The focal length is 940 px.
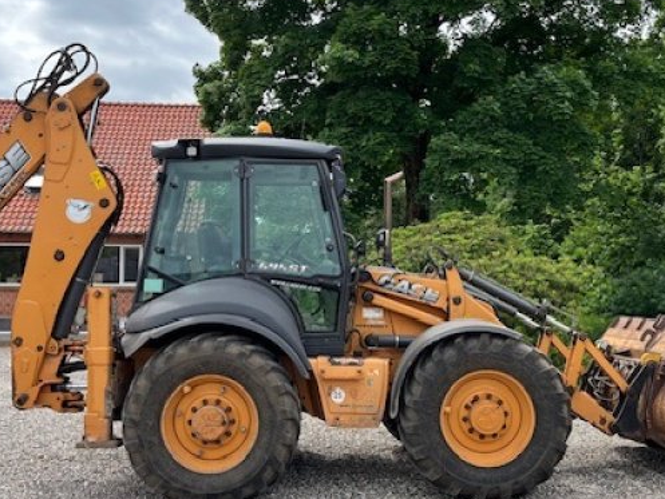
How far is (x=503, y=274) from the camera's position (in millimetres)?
13894

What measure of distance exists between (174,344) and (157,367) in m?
0.20

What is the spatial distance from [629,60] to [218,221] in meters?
13.5

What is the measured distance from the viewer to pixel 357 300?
286 inches

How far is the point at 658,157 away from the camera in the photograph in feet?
81.0

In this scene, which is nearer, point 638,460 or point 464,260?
point 638,460

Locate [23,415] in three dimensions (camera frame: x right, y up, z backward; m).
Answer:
(-3.51, -1.88, -10.73)

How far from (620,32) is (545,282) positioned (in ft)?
23.5

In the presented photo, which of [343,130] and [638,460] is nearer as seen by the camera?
[638,460]

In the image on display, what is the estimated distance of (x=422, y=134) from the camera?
17477 millimetres

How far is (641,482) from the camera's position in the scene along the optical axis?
7.16 meters

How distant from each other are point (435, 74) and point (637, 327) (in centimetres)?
1042

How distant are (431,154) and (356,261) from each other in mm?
9591

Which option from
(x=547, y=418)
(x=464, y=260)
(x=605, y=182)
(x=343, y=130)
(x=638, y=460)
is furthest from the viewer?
(x=605, y=182)

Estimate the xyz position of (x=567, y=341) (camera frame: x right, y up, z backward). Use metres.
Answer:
(1.89, -0.74, -7.50)

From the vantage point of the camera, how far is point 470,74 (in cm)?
1696

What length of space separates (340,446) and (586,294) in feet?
29.3

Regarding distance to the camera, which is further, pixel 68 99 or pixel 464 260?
pixel 464 260

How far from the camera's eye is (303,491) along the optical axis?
22.5 feet

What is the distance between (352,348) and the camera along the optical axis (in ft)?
23.8

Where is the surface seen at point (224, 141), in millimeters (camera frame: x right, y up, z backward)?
(-805, 806, -7006)

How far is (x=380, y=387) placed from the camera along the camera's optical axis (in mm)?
6694

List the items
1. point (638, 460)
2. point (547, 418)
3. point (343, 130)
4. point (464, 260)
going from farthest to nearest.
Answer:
point (343, 130) → point (464, 260) → point (638, 460) → point (547, 418)
